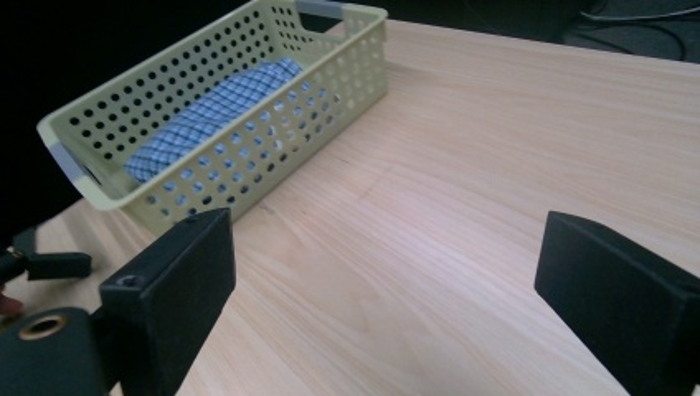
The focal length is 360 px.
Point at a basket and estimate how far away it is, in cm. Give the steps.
Position in the image: (273, 149)
Edge pixels: (86, 198), (385, 30)
Size in the image = sqrt((385 - 86)**2 + (198 - 30)**2) = 343 px
Physical size ~ 28.6 cm
Depth = focal length * physical size / size in the image = 360 * 28.6 / 343 = 30.0 cm
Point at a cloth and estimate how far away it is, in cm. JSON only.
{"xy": [215, 111], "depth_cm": 36.3}
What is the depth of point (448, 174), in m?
0.299
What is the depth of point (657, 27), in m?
1.521
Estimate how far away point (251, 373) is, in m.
0.227
